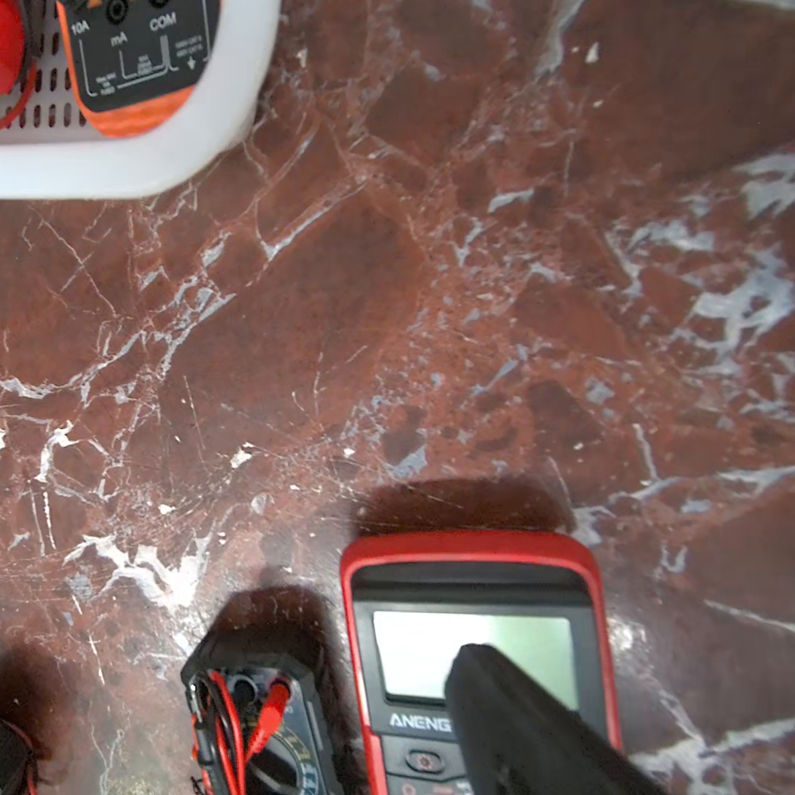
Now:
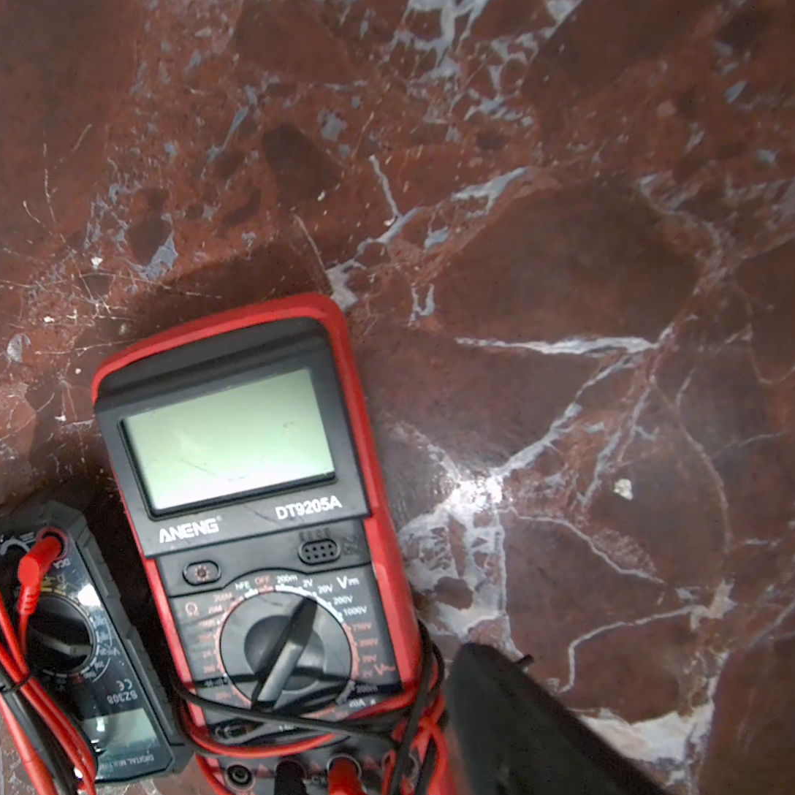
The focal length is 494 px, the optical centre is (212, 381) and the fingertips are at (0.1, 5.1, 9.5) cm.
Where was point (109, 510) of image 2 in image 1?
[324, 665]
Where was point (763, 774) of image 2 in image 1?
out of view
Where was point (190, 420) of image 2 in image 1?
[441, 630]
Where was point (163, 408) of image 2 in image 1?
[416, 613]
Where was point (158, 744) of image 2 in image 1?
out of view
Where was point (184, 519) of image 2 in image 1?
[418, 711]
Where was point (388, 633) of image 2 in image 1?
out of view
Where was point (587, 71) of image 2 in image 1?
out of view
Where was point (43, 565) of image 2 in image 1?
[281, 716]
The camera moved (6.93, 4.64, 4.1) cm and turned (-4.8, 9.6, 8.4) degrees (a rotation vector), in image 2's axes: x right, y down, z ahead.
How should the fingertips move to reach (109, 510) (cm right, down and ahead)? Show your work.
Same point in image 1: (324, 665)
Lens distortion: small
Without the rotation = (324, 665) rotated by (4.8, -9.6, -8.4) degrees = (271, 593)
Shift in x = 271 - 109 = 162 px
Pixels from centre = 271 - 212 = 59 px
Depth = (focal length * move right - pixels from centre * move ahead) / shift = (494 * 6.93 - 59 * 4.1) / 162 = (3423.42 - 241.9) / 162 = 3181.52 / 162 = 19.6 cm
Right of the camera: about -4.1 cm
Down from the camera: about 4.8 cm
Offset = (right, down, depth) - fingertips = (-4.1, 4.8, 19.6) - (0.1, 5.1, 9.5) = (-4.2, -0.3, 10.1) cm
Is that point where the fingertips would close? no
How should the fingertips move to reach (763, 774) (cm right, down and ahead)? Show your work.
Same point in image 1: out of view, so can't triangulate
Depth: about 18.1 cm
Right of the camera: about 20.3 cm
Down from the camera: about 13.5 cm
Offset = (right, down, depth) - fingertips = (20.3, 13.5, 18.1) - (0.1, 5.1, 9.5) = (20.2, 8.4, 8.6) cm
Is that point where the fingertips would close? no
